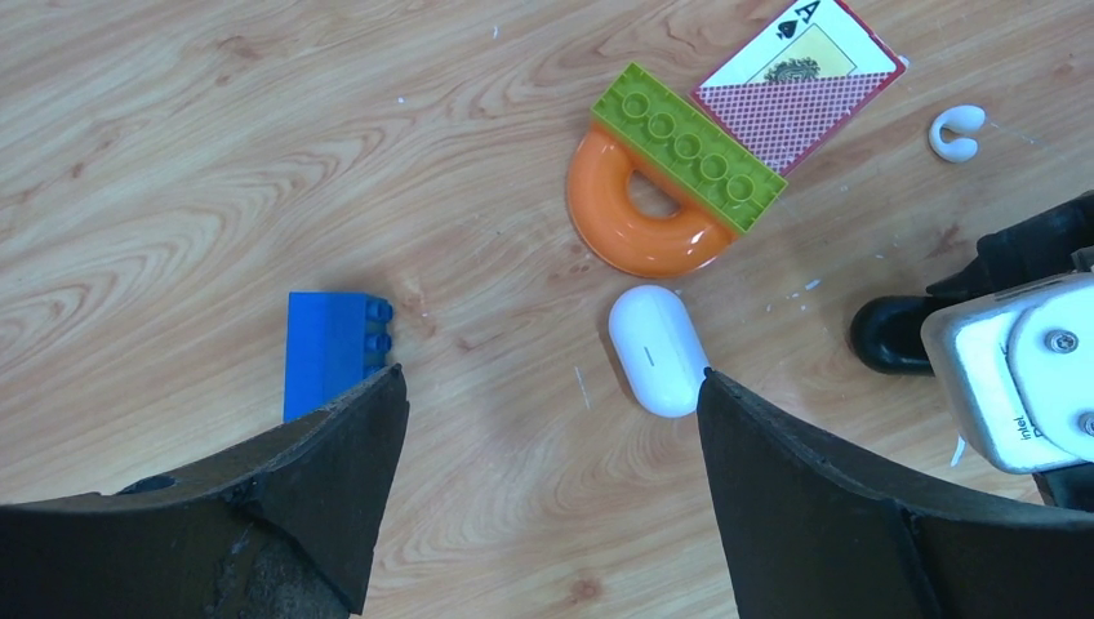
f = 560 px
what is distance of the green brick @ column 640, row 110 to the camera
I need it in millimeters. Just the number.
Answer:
272
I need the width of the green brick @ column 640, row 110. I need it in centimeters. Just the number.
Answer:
3
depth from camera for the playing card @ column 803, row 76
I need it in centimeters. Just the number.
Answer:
28
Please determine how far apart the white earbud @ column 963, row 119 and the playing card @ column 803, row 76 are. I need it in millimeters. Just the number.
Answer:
86
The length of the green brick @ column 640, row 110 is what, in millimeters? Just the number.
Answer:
94
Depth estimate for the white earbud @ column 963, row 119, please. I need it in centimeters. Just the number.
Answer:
28
